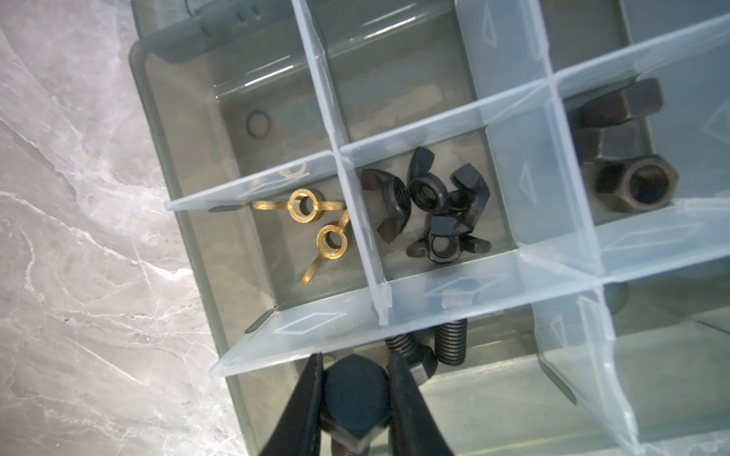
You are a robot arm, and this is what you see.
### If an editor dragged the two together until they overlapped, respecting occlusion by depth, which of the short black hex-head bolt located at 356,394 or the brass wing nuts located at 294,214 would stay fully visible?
the short black hex-head bolt

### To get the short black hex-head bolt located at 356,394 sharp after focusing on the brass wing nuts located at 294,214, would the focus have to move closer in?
yes

